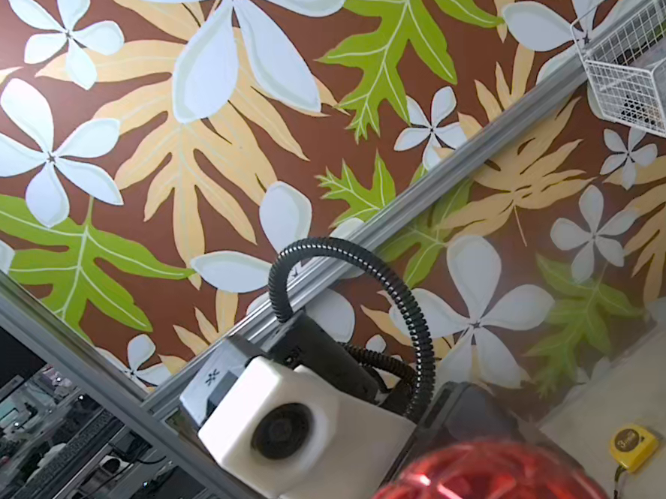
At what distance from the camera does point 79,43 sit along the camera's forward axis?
0.67 metres

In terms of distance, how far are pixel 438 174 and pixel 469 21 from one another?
0.598 ft

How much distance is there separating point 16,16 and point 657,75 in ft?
2.23

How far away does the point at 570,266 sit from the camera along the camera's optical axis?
2.435 ft

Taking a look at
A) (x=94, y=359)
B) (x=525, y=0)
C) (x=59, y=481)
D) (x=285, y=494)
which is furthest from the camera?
(x=59, y=481)

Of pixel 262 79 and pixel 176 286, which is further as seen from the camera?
pixel 176 286

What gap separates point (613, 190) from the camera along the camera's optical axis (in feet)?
2.34

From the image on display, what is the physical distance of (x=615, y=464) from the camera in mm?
593

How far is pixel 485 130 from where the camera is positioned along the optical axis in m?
0.67

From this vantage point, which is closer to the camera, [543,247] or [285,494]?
[285,494]

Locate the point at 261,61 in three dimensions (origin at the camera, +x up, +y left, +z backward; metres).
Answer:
(0.202, 0.071, -0.672)

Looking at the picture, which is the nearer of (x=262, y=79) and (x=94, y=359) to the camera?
(x=262, y=79)

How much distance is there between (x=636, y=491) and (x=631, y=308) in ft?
1.06

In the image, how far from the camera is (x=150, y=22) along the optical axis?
66.5 cm

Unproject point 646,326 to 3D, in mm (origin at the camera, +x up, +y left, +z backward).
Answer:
(-122, -544, -773)

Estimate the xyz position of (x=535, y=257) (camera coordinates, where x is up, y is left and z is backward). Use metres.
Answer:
(-0.009, -0.312, -0.739)

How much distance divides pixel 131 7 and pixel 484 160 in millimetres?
430

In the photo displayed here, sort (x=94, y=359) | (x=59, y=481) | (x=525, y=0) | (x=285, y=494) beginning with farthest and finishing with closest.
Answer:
(x=59, y=481)
(x=94, y=359)
(x=525, y=0)
(x=285, y=494)

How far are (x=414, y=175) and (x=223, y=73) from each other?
0.25 m

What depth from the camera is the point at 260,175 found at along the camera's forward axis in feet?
2.31

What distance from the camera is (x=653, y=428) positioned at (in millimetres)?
586

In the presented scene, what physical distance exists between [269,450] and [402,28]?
0.59m

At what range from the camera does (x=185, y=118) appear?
689 mm
